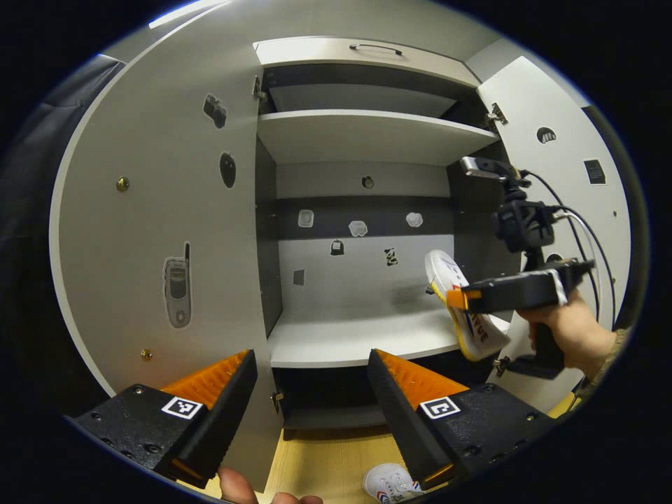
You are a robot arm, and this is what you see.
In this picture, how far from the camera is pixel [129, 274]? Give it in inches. 2.9 inches
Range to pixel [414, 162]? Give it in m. 0.516 meters
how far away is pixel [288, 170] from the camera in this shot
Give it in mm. 525 millimeters
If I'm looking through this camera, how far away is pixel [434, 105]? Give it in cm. 44.4 centimeters
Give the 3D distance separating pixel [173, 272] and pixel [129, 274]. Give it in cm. 4.1 centimeters
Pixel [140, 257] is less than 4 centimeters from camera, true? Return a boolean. false
